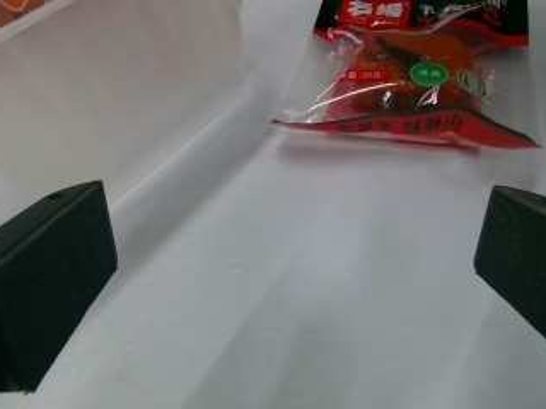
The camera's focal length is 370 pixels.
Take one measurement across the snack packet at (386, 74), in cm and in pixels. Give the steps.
Actual size: about 12.3 cm
Opposite edges: (299, 74), (526, 74)
Size in the image = 526 - 299 = 227 px
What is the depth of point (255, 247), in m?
0.160
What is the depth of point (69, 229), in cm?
7.3
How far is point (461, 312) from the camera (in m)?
0.133
